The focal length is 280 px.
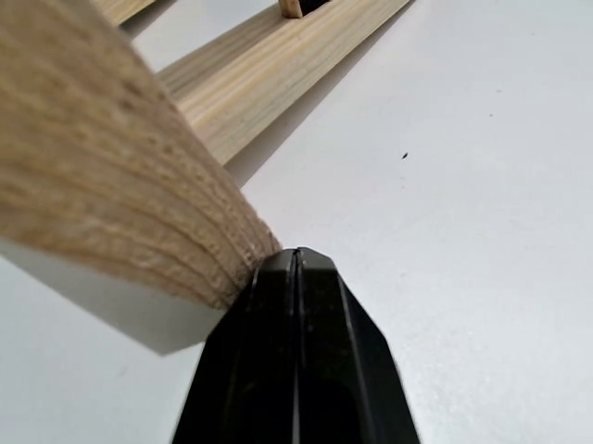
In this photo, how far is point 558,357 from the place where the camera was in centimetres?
7.0

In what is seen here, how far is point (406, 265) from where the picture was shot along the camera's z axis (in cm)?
8.8

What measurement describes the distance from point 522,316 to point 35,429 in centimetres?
13.8

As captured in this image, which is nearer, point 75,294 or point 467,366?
point 467,366

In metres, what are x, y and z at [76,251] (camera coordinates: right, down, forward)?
(-0.036, 0.002, 0.046)

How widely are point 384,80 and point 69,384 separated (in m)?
0.17

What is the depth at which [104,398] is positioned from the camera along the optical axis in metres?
0.08

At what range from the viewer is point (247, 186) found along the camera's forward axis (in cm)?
11.4

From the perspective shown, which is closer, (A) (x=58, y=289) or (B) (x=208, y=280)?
(B) (x=208, y=280)

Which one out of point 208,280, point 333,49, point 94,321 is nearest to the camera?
point 208,280

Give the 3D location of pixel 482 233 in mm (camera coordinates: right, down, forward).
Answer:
(59, -1, 90)

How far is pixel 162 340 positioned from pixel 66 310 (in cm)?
4.1

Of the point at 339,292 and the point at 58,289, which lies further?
the point at 58,289

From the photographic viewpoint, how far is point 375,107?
125 mm

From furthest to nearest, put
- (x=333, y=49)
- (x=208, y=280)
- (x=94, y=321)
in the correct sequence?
(x=333, y=49), (x=94, y=321), (x=208, y=280)

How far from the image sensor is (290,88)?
11.2 centimetres

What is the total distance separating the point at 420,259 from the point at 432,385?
35mm

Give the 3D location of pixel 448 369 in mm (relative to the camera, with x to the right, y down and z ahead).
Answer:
(39, 34, 72)

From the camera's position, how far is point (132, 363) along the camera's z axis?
0.08m

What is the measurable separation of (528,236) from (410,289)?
4.1cm

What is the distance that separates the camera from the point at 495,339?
7.4 centimetres

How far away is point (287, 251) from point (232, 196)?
3.1cm

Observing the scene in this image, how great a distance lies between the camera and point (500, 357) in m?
0.07
